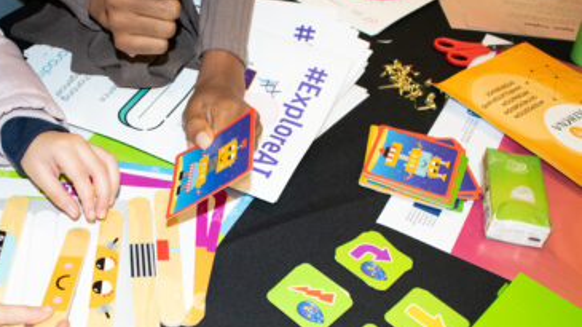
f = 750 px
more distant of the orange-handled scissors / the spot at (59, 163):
The orange-handled scissors
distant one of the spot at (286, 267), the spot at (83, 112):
The spot at (83, 112)
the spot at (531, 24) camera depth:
0.840 m
